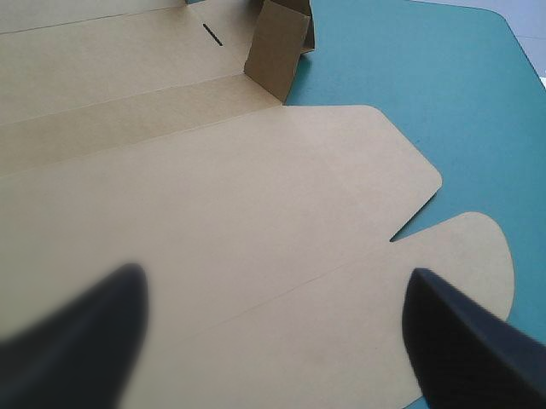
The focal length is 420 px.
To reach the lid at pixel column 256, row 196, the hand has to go left.
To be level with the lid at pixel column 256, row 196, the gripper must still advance twenty-four centimetres.
